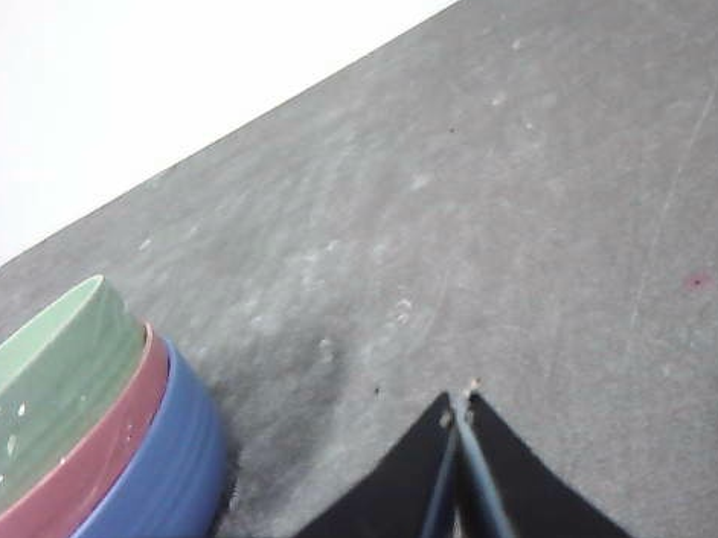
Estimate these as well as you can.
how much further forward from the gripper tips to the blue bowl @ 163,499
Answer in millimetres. 116 mm
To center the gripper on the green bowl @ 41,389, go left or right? Left
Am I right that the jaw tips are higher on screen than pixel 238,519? Yes
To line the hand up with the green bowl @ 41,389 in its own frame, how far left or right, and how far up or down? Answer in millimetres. Left by 146 mm; down by 52 mm
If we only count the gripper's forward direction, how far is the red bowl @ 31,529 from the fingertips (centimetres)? 8.2 cm
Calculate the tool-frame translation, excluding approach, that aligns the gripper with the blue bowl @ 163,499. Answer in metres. Left by 0.121 m; down by 0.115 m
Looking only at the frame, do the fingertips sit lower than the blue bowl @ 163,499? No
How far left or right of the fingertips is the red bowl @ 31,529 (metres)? Left by 0.153 m
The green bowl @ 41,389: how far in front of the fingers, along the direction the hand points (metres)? 0.097 m
